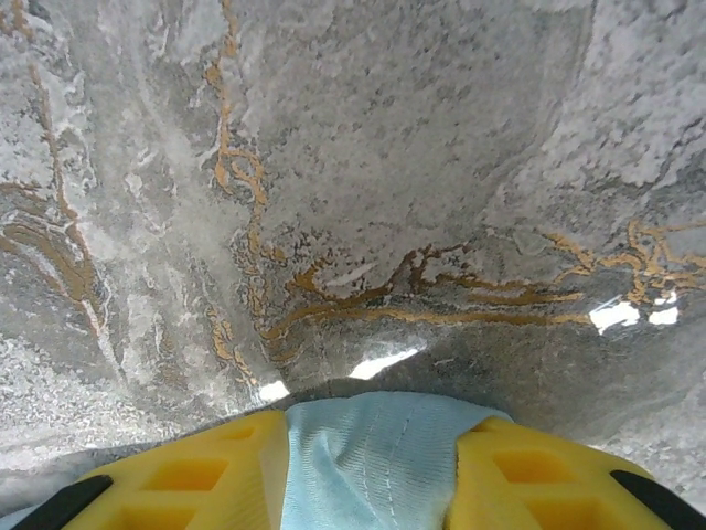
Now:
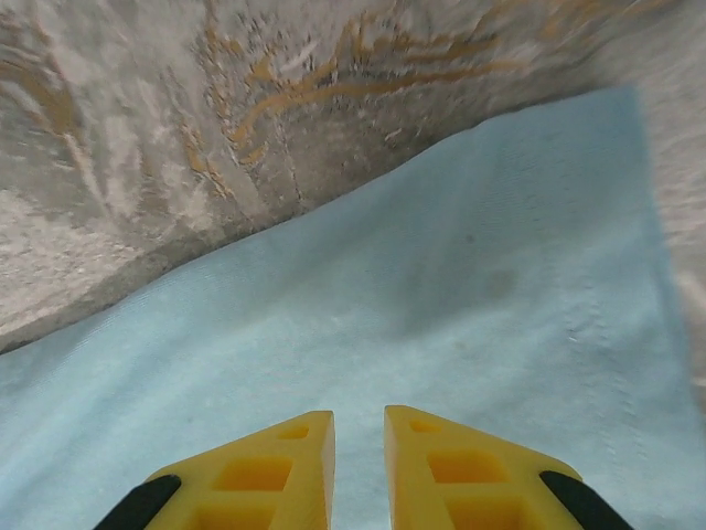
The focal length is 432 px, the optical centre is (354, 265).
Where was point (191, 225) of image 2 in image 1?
[210, 403]
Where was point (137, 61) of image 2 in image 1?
[168, 249]
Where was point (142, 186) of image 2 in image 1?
[161, 360]
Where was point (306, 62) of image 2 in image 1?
[356, 281]
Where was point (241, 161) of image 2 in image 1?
[271, 358]
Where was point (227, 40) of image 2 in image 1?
[270, 247]
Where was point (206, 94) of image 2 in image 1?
[241, 292]
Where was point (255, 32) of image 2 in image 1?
[303, 245]
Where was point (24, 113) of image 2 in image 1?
[40, 275]
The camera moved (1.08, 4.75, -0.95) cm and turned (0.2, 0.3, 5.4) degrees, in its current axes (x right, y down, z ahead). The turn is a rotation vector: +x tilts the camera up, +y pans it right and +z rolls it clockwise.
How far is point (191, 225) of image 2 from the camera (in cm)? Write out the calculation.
In image 1: (210, 403)
Lens distortion: small
Corrected for the turn = (210, 403) rotated by (-0.2, -0.3, -5.4) degrees = (221, 418)
Parallax in y = 418 - 225 = 193 px
Pixels from centre = 418 - 265 = 153 px
Depth = (focal length * move down - pixels from centre * move ahead) / parallax = (432 * 4.75 - 153 * (-0.95)) / 193 = (2052 - (-145.35)) / 193 = 2197.35 / 193 = 11.4 cm
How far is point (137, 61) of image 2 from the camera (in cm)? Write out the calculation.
In image 1: (168, 249)
Lens distortion: small
Corrected for the turn = (168, 249) rotated by (-0.2, -0.3, -5.4) degrees = (165, 268)
Parallax in y = 268 - 61 = 207 px
Pixels from centre = 268 - 265 = 3 px
Depth = (focal length * move down - pixels from centre * move ahead) / parallax = (432 * 4.75 - 3 * (-0.95)) / 207 = (2052 - (-2.85)) / 207 = 2054.85 / 207 = 9.9 cm
